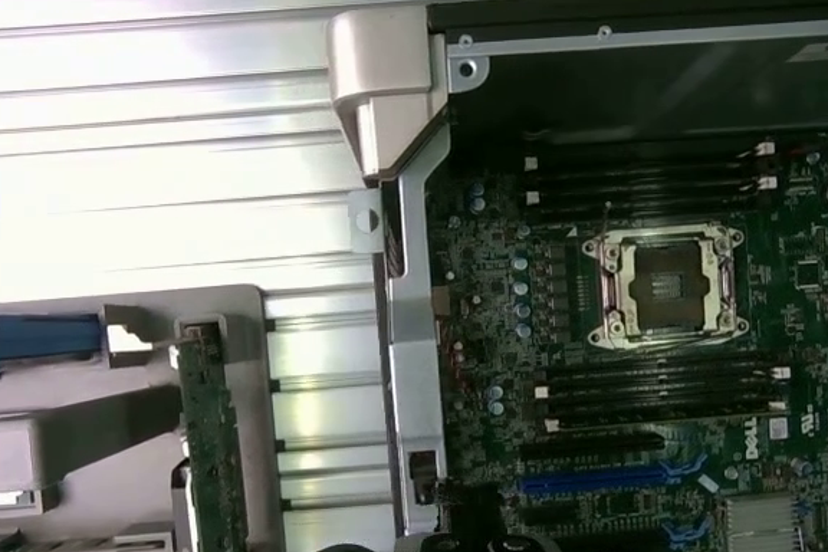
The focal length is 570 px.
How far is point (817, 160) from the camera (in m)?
0.35
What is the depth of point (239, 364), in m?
0.36
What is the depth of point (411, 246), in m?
0.22
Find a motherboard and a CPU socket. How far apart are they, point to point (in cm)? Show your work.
Motherboard: at (663, 328), depth ~ 35.0 cm
CPU socket: at (666, 282), depth ~ 35.0 cm
Difference across the image ~ 2.9 cm
Depth difference = 35.0 - 35.0 = 0.0 cm
Straight-line distance = sqrt(difference across the image**2 + depth difference**2) = sqrt(2.9**2 + 0.0**2) = 2.9 cm
